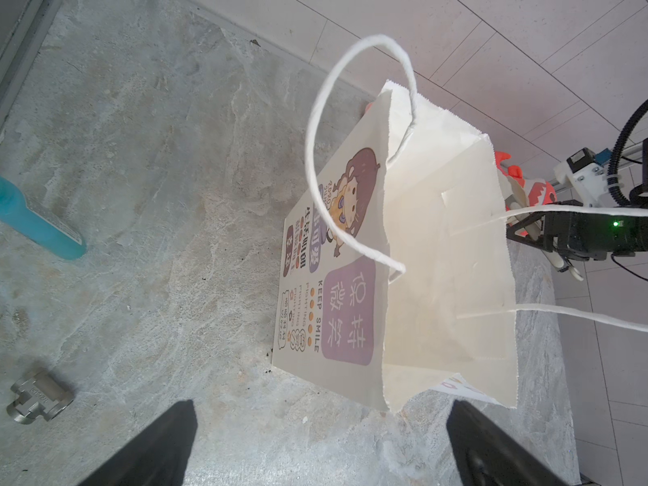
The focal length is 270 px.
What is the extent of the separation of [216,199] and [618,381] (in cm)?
97.9

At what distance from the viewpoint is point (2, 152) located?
310 millimetres

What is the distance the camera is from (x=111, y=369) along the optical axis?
0.299 meters

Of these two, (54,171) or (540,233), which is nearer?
(54,171)

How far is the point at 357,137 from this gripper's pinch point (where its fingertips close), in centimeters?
19.6

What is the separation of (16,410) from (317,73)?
621 mm

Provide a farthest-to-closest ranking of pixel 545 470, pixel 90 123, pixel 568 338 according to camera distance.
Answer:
pixel 568 338 > pixel 90 123 > pixel 545 470

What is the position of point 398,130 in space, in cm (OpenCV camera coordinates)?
(6.9, -9.7, 25.8)

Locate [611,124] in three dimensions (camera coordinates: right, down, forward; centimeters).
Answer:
(67.4, -25.7, 65.2)

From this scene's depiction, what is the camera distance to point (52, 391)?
0.859 feet

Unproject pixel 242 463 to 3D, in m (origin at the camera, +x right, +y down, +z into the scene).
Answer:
(-0.103, 0.262, 0.330)

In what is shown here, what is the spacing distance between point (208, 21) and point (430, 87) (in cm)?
46.0

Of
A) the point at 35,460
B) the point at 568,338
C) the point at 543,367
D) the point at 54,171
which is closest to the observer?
the point at 35,460

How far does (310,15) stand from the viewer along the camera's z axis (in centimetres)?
53.8

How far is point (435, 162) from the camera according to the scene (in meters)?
0.292

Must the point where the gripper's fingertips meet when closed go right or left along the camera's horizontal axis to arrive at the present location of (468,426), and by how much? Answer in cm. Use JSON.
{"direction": "right", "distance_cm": 4.5}

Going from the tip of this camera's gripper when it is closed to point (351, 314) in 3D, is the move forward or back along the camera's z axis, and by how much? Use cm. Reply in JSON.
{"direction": "forward", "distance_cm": 9.9}

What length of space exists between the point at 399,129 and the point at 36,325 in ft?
1.371

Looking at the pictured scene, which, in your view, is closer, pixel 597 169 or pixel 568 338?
pixel 597 169

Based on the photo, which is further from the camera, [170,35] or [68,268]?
[170,35]

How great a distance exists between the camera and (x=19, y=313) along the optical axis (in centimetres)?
27.9

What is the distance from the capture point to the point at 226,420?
334mm

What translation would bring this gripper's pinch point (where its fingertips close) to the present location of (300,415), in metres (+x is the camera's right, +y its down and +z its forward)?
(-0.033, 0.174, 0.284)

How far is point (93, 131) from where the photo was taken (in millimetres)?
355

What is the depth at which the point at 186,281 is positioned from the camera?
356mm

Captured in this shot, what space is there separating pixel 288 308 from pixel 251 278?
85 mm

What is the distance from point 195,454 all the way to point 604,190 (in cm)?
65.0
